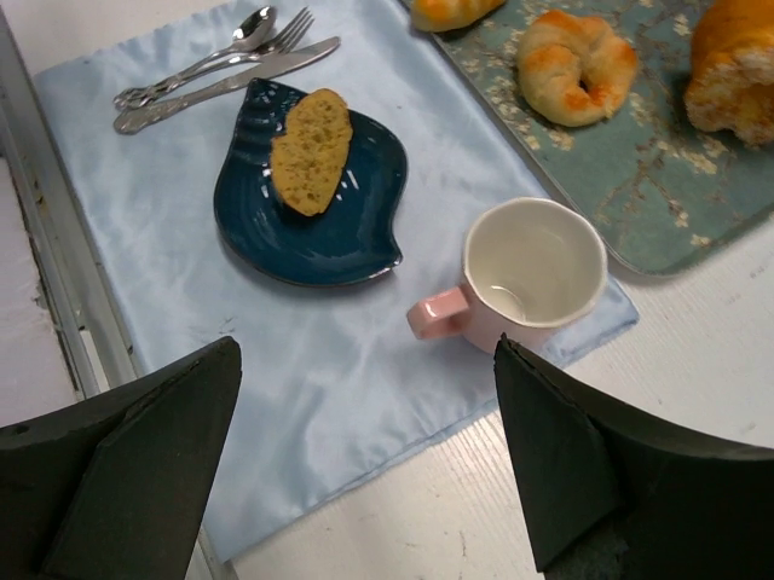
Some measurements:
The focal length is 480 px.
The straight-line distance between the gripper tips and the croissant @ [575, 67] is 15.0 inches.
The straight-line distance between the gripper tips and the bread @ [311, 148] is 10.5 inches.
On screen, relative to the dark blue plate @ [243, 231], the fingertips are lower.
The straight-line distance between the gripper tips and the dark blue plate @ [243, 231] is 9.9 inches.
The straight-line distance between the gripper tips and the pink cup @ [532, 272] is 8.6 inches.
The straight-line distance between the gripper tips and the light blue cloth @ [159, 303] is 11.1 inches.
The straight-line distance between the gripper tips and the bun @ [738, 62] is 15.4 inches.
